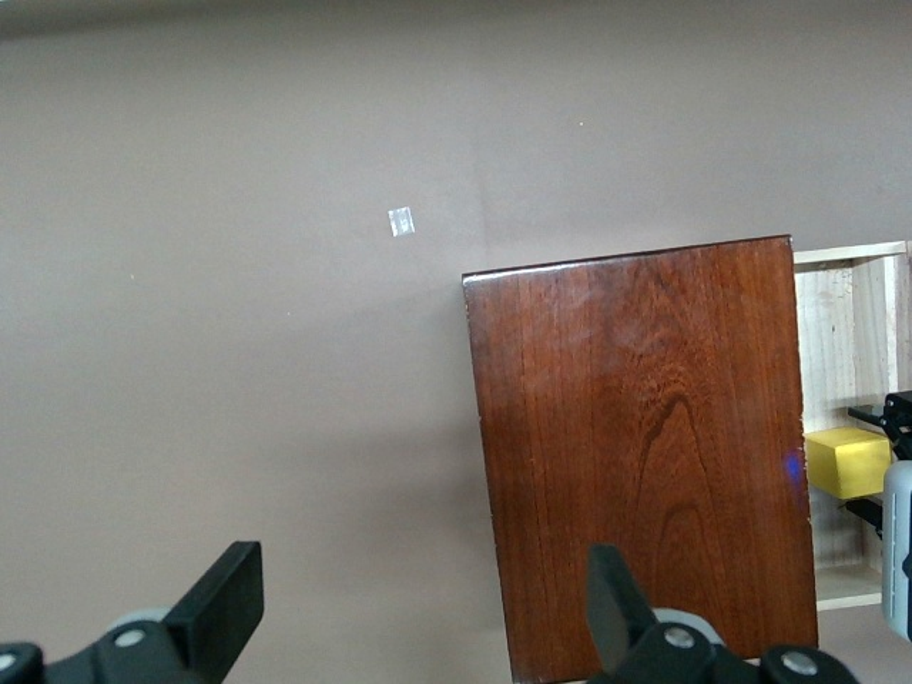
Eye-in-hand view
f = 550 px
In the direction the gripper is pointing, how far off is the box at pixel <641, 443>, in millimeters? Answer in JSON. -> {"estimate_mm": 269}
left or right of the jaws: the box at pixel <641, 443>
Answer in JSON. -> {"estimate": "right"}
